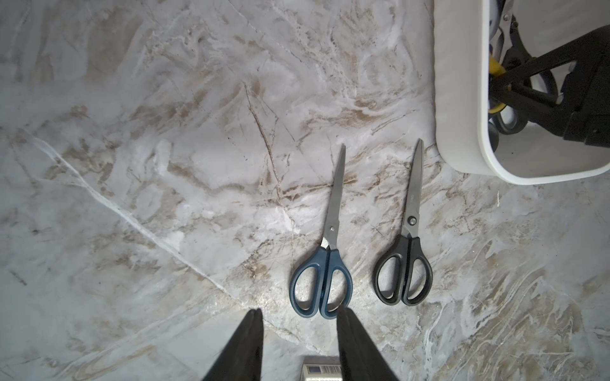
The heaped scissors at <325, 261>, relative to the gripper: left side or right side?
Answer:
right
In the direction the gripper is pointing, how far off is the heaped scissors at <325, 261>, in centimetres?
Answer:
10.2
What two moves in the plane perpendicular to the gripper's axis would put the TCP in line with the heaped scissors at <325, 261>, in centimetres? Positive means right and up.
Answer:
2.3, -6.2
